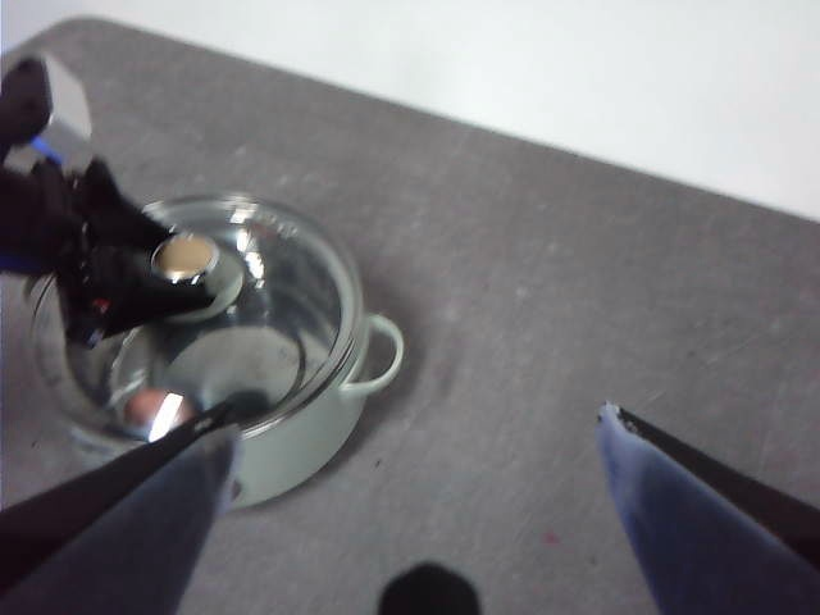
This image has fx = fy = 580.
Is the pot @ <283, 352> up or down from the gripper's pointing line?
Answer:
down
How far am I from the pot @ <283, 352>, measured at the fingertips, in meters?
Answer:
roughly 0.432 meters
